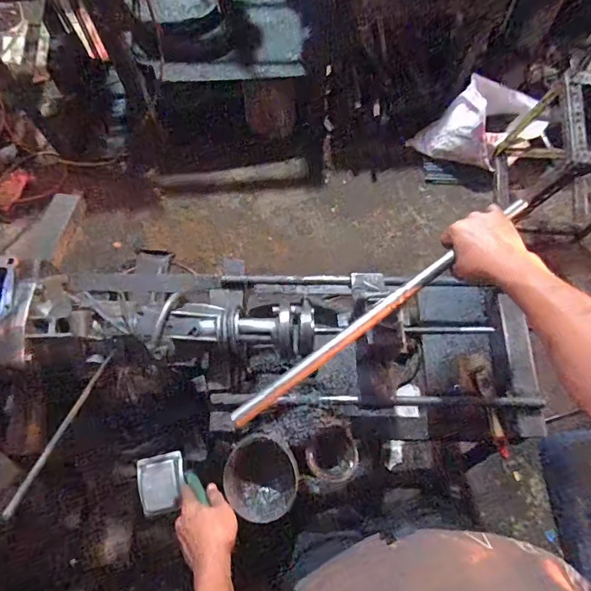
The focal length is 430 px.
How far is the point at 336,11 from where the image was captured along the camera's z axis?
133.1cm

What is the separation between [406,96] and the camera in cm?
153.3

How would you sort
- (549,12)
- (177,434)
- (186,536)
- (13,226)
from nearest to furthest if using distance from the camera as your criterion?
(186,536)
(177,434)
(549,12)
(13,226)

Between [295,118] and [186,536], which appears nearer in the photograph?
[186,536]

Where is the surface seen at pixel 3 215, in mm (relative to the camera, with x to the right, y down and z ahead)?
(-1073, -295, 1599)

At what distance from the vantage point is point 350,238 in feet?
5.221

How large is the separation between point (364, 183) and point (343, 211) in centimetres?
15.9

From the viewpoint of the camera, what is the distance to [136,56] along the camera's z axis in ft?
4.613

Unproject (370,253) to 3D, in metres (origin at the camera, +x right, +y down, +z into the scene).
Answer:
(0.269, -0.149, 1.556)

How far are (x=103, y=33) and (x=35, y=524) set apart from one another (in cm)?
145.6

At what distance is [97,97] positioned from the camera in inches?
63.08

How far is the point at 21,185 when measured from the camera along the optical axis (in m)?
1.650

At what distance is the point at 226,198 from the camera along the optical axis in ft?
5.488

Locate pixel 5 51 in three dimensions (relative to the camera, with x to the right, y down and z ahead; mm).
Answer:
(-1239, -1042, 1858)

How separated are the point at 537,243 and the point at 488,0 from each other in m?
0.767

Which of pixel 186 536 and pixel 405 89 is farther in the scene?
pixel 405 89

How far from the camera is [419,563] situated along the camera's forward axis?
0.378 meters

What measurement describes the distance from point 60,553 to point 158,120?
1.375 m

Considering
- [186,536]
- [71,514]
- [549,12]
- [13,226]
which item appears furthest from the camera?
[13,226]

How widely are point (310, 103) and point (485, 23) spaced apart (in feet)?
1.979

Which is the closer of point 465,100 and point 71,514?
point 71,514

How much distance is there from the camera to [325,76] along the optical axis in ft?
4.941

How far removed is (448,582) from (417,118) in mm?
1554
